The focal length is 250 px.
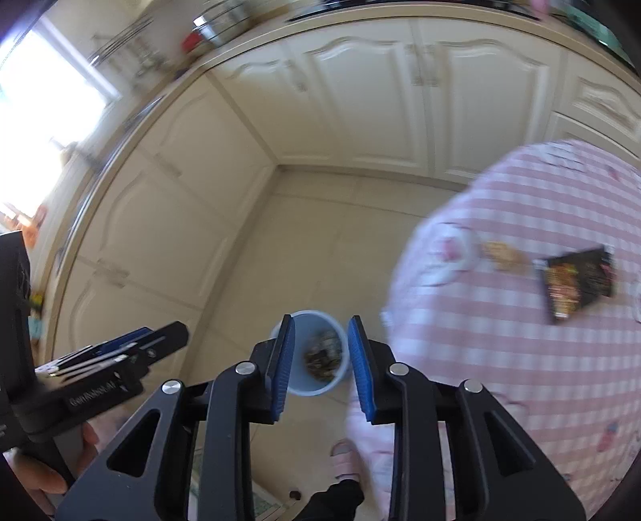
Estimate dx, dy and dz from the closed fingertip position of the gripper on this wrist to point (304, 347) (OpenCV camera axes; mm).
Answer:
(-57, 272, 710)

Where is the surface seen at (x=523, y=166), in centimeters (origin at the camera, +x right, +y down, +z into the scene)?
(21.1, -9.7, 17.8)

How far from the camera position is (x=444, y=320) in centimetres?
16.4

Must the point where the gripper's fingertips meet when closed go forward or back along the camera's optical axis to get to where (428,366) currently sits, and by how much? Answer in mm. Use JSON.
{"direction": "forward", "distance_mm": 27}

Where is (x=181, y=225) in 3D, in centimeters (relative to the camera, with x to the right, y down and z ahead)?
(-55.1, -14.2, 86.9)

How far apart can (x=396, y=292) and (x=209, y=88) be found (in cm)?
103.2

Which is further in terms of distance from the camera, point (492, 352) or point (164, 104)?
point (164, 104)

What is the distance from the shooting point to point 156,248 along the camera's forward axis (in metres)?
0.790

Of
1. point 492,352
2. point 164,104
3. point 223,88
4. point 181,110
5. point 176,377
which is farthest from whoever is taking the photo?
point 176,377

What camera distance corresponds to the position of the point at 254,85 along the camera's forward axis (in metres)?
0.757

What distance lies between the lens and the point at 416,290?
0.203 meters

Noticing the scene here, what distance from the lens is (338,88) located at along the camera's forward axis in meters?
0.676

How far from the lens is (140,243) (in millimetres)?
722

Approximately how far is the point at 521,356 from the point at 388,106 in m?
0.796

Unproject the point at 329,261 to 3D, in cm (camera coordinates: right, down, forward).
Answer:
(3.9, 0.2, 102.6)

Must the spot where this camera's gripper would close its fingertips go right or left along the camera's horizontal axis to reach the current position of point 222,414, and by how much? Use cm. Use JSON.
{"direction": "left", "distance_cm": 2.8}

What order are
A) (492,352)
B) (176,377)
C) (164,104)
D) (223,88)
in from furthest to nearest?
(176,377), (223,88), (164,104), (492,352)

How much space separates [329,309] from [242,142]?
848mm

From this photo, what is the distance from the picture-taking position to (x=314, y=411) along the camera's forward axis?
0.794 m

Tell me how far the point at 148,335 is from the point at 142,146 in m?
0.834

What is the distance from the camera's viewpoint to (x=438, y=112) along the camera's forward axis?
602mm

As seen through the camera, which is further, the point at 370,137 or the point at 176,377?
the point at 176,377

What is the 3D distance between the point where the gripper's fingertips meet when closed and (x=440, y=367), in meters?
0.098

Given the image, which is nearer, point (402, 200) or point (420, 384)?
point (420, 384)

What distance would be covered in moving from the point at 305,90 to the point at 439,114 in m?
0.466

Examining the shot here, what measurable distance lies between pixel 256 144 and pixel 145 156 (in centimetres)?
58.4

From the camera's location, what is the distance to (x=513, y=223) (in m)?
0.167
